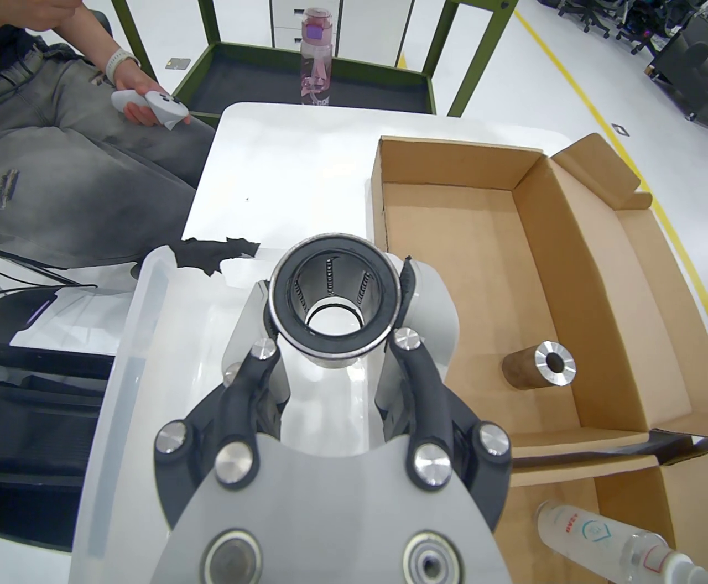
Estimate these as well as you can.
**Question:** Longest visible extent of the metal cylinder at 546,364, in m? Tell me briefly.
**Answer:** At its longest, the metal cylinder at 546,364 measures roughly 0.062 m.

